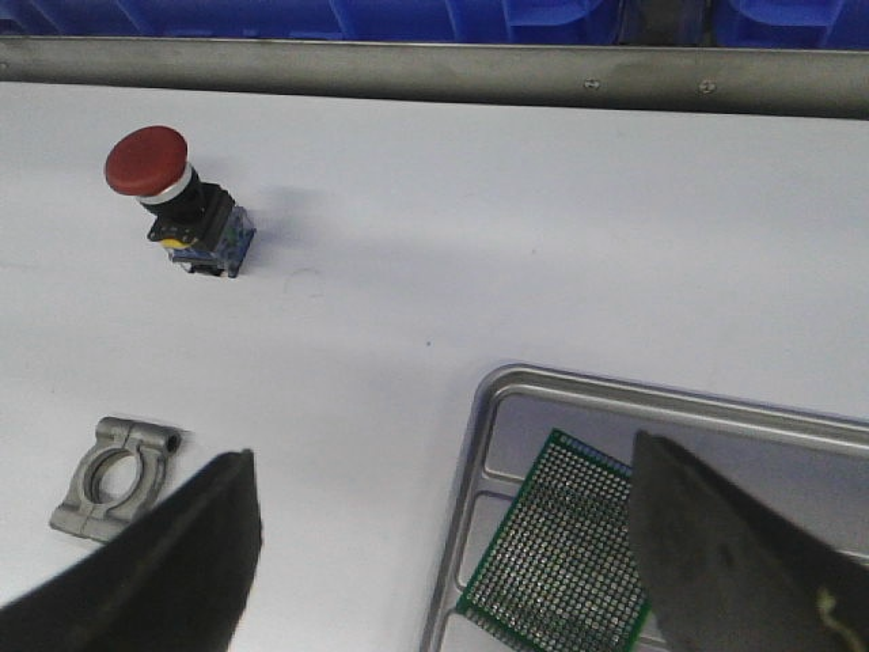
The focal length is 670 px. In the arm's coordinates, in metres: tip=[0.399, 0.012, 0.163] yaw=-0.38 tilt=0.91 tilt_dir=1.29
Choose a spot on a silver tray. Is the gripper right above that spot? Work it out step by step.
Silver tray: pixel (801, 461)
Where the gripper would land: (500, 611)
Gap right in the picture: about 0.115 m
Gap up in the picture: about 0.048 m
Picture right, in the arm's axes = (cos(yaw), sin(yaw)) = (cos(-0.38), sin(-0.38)) = (0.929, -0.371)
Picture up, in the arm's axes = (-sin(yaw), cos(yaw)) = (0.371, 0.929)
Move = gap right * picture right + gap up * picture up = 0.115 * (0.929, -0.371) + 0.048 * (0.371, 0.929) = (0.125, 0.002) m
New position = tip + move = (0.399, 0.012) + (0.125, 0.002) = (0.524, 0.014) m
Distance to move = sqrt(0.125^2 + 0.002^2) = 0.125 m
Lined up (within 0.02 m)? 0.125 >= 0.02, so no
